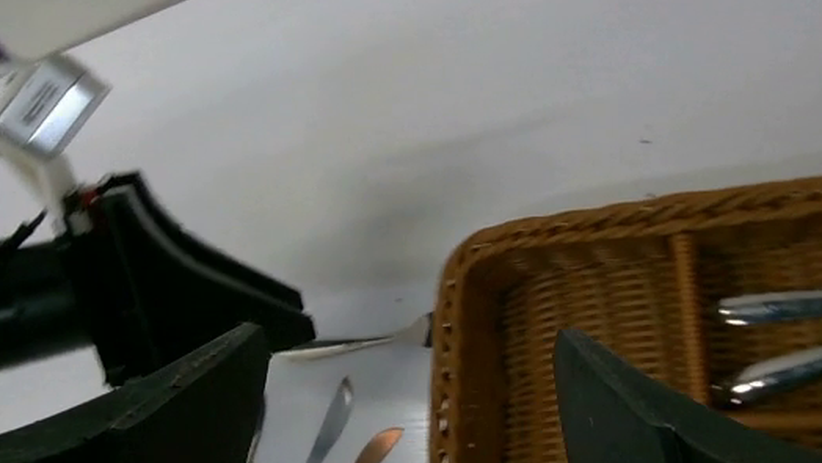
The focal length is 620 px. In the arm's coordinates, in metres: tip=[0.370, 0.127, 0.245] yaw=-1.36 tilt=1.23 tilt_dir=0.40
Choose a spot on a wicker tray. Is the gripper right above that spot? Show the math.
Wicker tray: pixel (628, 273)
Spot straight below the gripper: (612, 410)
Error right in the picture ≈ 0.017 m
Error up in the picture ≈ 0.073 m
Picture right, in the arm's axes = (cos(yaw), sin(yaw)) = (cos(-1.36), sin(-1.36)) = (0.209, -0.978)
Picture up, in the arm's axes = (-sin(yaw), cos(yaw)) = (0.978, 0.209)
Move = error right × picture right + error up × picture up = 0.017 × (0.209, -0.978) + 0.073 × (0.978, 0.209) = (0.075, -0.001) m
New position = tip + move = (0.370, 0.127) + (0.075, -0.001) = (0.445, 0.126) m
Distance to move = √(0.075² + (-0.001)²) = 0.075 m
Lined up (within 0.02 m)? 0.075 ≥ 0.02, so no
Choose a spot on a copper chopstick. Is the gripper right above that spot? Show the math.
Copper chopstick: pixel (377, 448)
Spot straight below the gripper: (612, 410)
Error right in the picture ≈ -0.149 m
Error up in the picture ≈ -0.019 m
Picture right, in the arm's axes = (cos(yaw), sin(yaw)) = (cos(-1.36), sin(-1.36)) = (0.209, -0.978)
Picture up, in the arm's axes = (-sin(yaw), cos(yaw)) = (0.978, 0.209)
Move = error right × picture right + error up × picture up = -0.149 × (0.209, -0.978) + (-0.019) × (0.978, 0.209) = (-0.050, 0.142) m
New position = tip + move = (0.370, 0.127) + (-0.050, 0.142) = (0.320, 0.269) m
Distance to move = √((-0.050)² + 0.142²) = 0.151 m
Lined up (within 0.02 m)? 0.151 ≥ 0.02, so no
